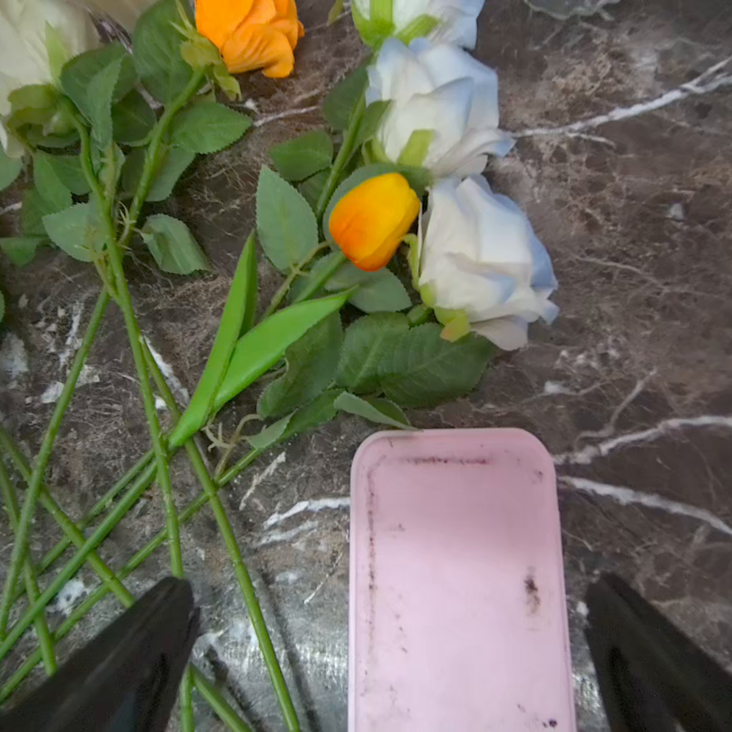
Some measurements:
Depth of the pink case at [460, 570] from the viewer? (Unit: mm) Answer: About 176 mm.
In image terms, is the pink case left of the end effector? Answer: no
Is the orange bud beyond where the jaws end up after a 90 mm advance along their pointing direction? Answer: yes
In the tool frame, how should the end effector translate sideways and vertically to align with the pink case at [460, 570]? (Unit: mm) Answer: 32 mm to the right, 63 mm down.
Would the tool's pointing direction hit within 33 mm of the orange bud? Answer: no
